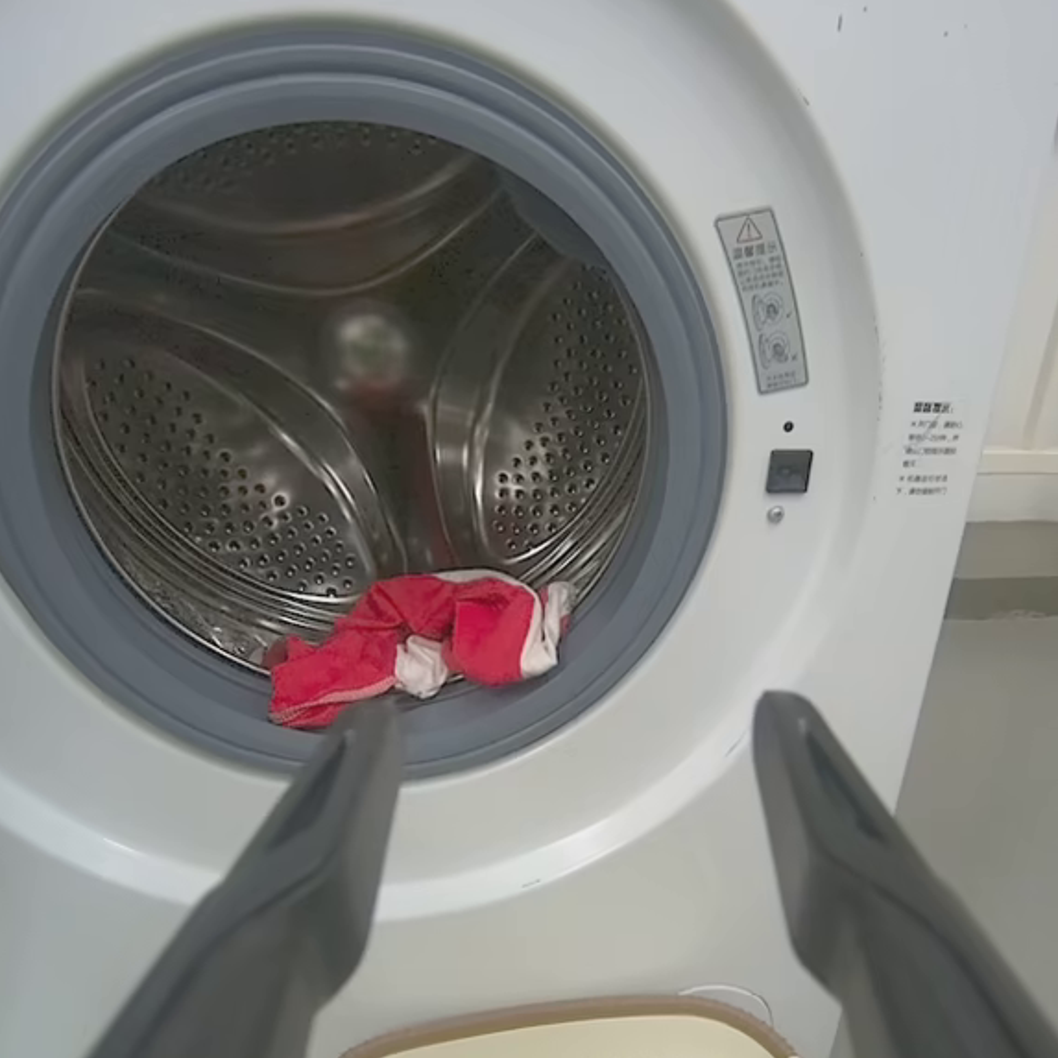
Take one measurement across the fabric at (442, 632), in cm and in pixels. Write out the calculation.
True size ≈ 16.1 cm
Opposite edges: (272, 671), (569, 603)
Apparent size = √((569 - 272)² + (671 - 603)²) = 305 px
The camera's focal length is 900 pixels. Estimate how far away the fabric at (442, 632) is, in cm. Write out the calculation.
Depth = focal length × true size / apparent size = 900 × 16.1 / 305 = 47.5 cm
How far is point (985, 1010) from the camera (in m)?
0.063
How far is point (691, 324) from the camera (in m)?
0.398
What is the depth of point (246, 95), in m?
0.325
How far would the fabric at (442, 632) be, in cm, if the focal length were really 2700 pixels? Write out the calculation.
Depth = focal length × true size / apparent size = 2700 × 16.1 / 305 = 142.5 cm
